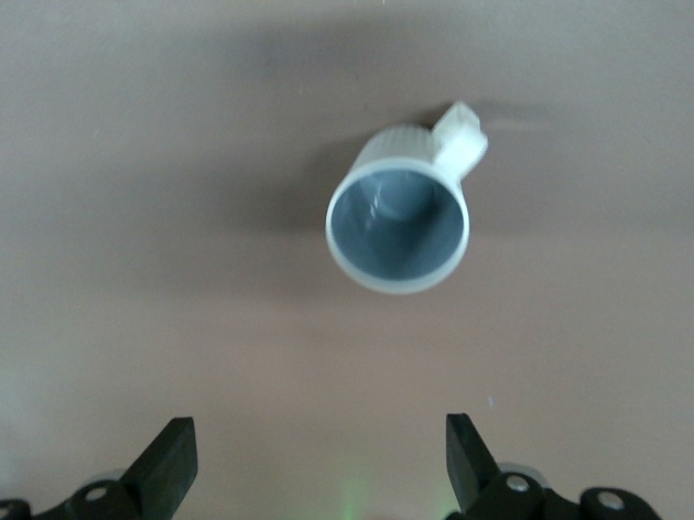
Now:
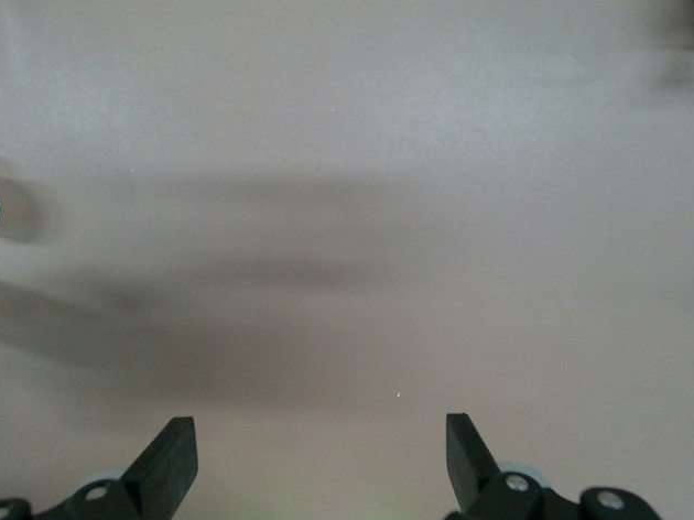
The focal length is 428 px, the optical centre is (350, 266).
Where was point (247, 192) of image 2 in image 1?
[258, 155]
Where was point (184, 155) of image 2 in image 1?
[159, 108]
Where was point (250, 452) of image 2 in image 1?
[307, 451]
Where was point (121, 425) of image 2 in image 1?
[163, 422]
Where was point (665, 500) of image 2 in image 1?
out of view
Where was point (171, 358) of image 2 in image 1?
[200, 361]
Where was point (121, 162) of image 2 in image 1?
[78, 125]
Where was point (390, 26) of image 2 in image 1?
out of view
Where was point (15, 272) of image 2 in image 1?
[2, 271]
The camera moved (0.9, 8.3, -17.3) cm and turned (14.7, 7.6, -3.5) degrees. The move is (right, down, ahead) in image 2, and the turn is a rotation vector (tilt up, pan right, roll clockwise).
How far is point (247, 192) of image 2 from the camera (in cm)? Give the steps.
Same point in image 1: (258, 155)
Lens distortion: small
Corrected for the turn = (258, 155) rotated by (-14.7, -7.6, 3.5) degrees = (204, 258)
Disparity in y = 258 - 192 = 66 px
Pixels from centre = 258 - 266 = -8 px
Depth = (focal length * move down - pixels from centre * move ahead) / disparity = (428 * 8.3 - (-8) * (-17.3)) / 66 = (3552.4 - 138.4) / 66 = 3414 / 66 = 51.7 cm
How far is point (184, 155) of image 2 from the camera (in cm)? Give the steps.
Same point in image 1: (159, 108)
Lens distortion: small
Corrected for the turn = (159, 108) rotated by (-14.7, -7.6, 3.5) degrees = (108, 205)
Disparity in x = 108 - 184 = -76 px
Pixels from centre = 108 - 350 = -242 px
Depth = (focal length * move right - pixels from centre * move ahead) / disparity = (428 * 0.9 - (-242) * (-17.3)) / (-76) = (385.2 - 4186.6) / (-76) = -3801.4 / (-76) = 50.0 cm
